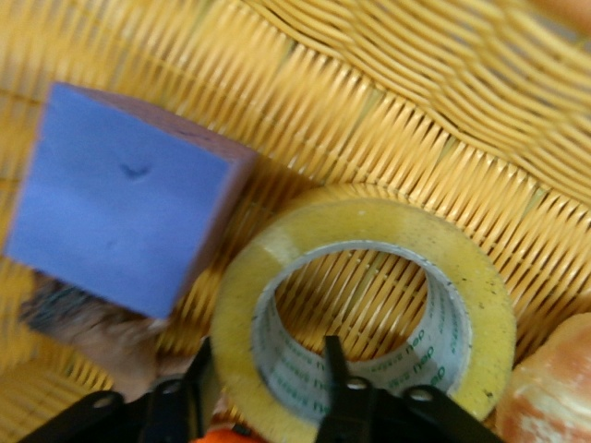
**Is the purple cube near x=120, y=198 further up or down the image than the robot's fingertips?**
up

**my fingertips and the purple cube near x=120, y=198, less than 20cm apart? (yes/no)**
yes

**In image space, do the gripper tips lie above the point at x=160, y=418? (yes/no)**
yes

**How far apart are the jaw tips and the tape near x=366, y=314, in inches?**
2.0

